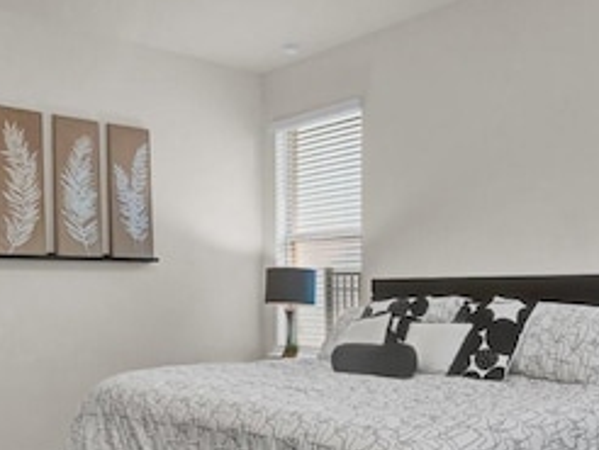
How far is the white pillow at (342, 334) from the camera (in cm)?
398.2
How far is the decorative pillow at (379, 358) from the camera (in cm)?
328.7
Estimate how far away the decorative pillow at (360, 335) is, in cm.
364.1
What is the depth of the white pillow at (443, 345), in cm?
333.2
